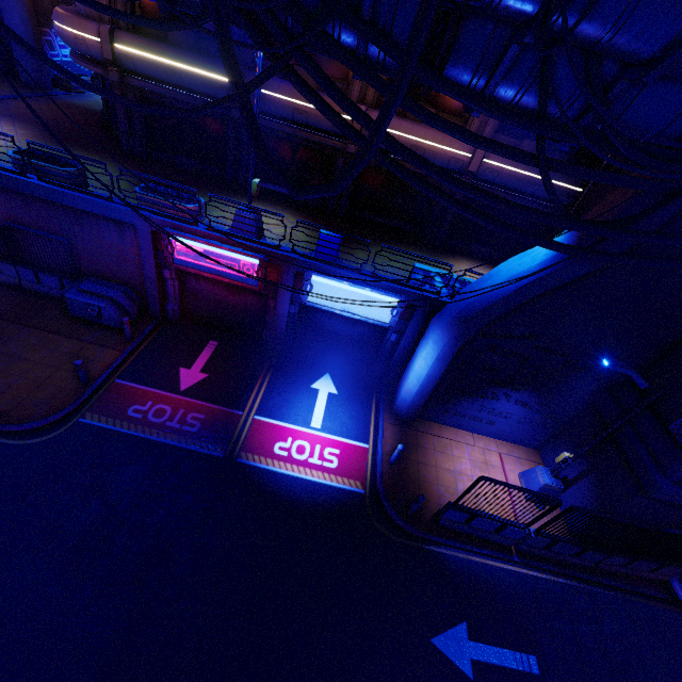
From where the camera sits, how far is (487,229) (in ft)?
55.2

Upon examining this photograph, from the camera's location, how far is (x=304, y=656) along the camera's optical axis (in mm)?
7953

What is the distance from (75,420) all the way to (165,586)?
595cm

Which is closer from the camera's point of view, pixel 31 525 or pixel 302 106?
pixel 31 525

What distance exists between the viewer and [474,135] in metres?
5.34

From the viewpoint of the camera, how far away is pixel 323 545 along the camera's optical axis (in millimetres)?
9828

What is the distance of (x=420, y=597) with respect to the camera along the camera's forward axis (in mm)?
9430

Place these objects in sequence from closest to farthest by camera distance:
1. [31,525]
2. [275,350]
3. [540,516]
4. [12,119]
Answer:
[31,525] → [540,516] → [275,350] → [12,119]

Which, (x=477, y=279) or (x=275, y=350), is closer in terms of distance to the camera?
(x=477, y=279)

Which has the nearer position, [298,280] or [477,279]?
[477,279]

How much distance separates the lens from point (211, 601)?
830cm

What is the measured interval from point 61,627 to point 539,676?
37.7 ft

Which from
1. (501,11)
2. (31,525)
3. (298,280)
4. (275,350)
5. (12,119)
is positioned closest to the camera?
(501,11)

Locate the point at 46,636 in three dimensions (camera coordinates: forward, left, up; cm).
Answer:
(722, 624, -626)

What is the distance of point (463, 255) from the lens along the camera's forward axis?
1712 centimetres

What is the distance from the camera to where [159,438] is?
1101cm

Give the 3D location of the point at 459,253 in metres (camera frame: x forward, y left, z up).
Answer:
(17.23, -6.01, 4.44)

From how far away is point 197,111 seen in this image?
5.31 metres

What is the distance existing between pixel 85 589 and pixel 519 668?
10.9 meters

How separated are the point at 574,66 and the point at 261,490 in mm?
11364

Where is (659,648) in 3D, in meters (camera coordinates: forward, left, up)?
(9.92, -9.26, -8.95)

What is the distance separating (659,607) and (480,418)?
756cm

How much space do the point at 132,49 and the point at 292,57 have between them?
1351 centimetres
